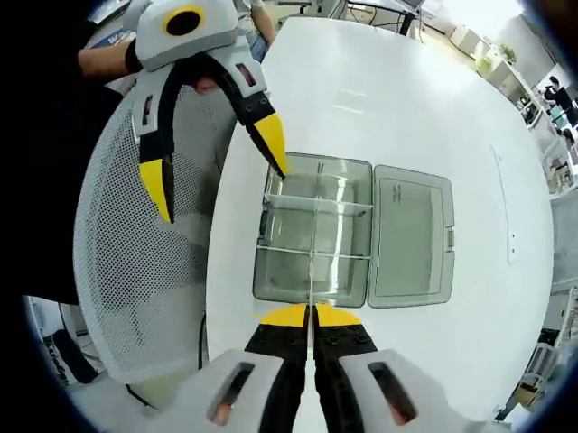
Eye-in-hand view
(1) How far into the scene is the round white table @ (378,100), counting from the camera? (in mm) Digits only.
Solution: 278
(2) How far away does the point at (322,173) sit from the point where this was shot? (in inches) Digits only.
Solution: 9.6
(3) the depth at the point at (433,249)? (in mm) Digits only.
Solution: 196
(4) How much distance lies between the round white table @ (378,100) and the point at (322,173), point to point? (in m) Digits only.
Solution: 0.196
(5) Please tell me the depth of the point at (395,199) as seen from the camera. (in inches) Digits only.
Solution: 8.2
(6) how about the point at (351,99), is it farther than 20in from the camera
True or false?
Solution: false
